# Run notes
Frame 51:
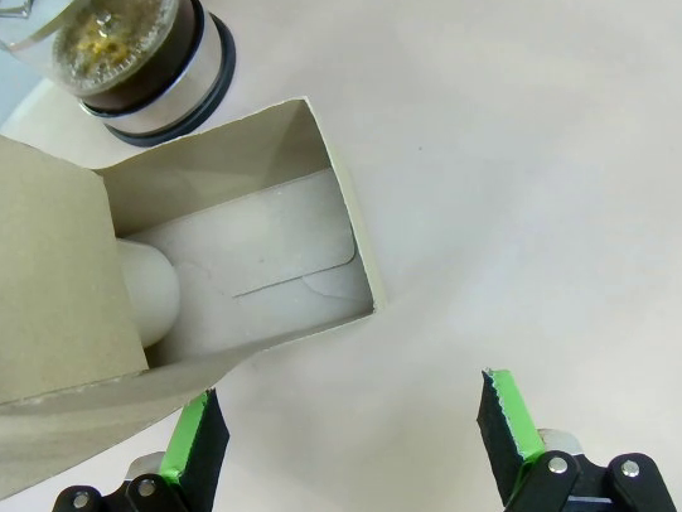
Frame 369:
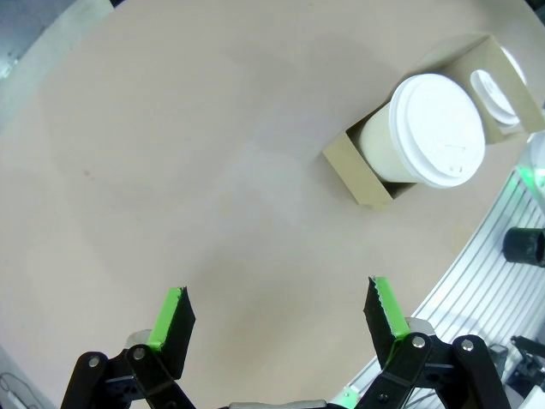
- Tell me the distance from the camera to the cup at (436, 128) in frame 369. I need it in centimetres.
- 20.3 cm or so.
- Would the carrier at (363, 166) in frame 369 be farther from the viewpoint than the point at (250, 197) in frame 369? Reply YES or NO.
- NO
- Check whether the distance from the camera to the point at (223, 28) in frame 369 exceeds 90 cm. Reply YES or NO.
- NO
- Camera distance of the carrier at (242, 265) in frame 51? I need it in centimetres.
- About 25.4 cm.
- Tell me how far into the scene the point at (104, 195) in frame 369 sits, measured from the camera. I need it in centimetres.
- About 34.6 cm from the camera.
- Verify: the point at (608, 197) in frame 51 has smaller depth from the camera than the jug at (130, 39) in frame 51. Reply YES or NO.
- NO
